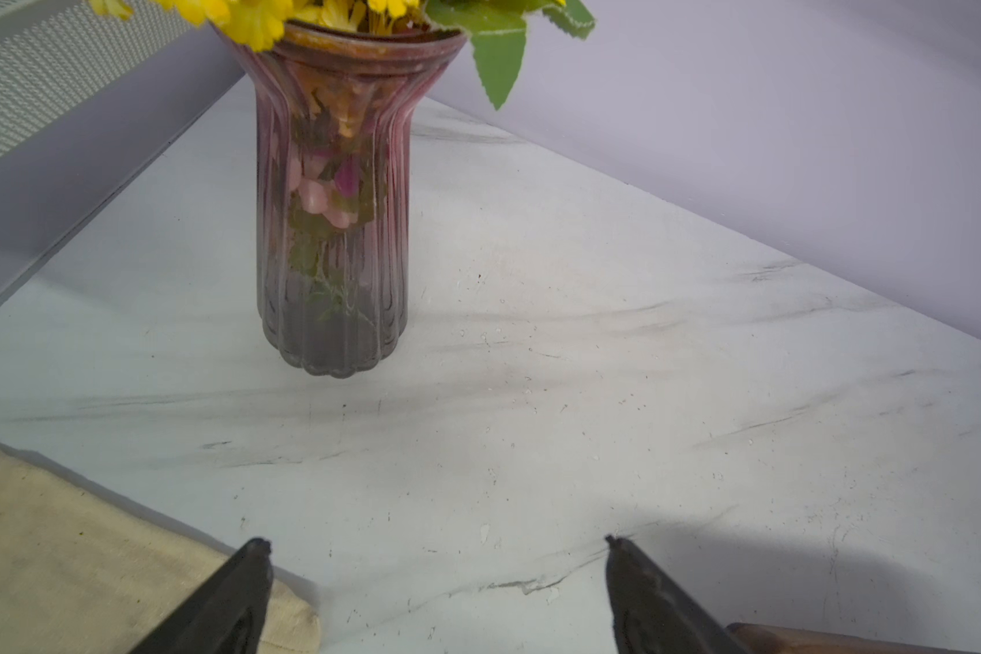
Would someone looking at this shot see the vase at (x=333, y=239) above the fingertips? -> Yes.
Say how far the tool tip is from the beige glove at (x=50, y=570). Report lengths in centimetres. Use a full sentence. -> Measured at the fingertips, my distance to the beige glove at (x=50, y=570) is 22.9 centimeters.
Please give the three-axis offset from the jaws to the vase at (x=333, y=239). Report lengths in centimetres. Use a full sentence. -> Reaching the vase at (x=333, y=239) means the fingers travel 5.1 centimeters left, 4.6 centimeters up and 12.0 centimeters forward.
